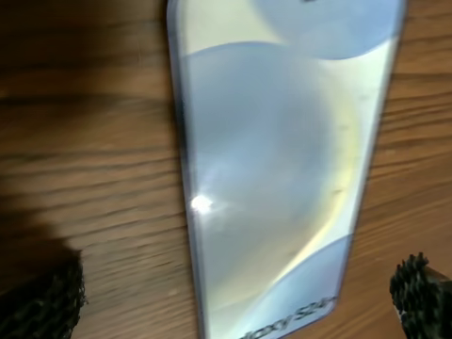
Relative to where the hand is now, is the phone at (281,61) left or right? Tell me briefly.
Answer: Should be right.
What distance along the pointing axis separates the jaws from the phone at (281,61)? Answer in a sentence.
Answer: The phone at (281,61) is 0.020m ahead.
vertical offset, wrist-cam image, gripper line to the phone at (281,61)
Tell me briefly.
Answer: Roughly 0.062m up.
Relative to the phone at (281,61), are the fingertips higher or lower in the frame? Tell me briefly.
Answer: The fingertips are lower in the frame.
